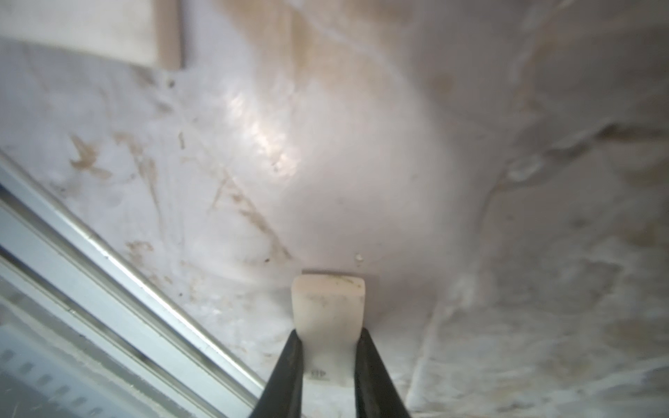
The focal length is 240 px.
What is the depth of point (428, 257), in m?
0.08
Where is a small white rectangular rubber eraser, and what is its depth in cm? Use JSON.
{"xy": [328, 296], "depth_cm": 8.1}
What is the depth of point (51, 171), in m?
0.08
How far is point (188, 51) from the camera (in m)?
0.06
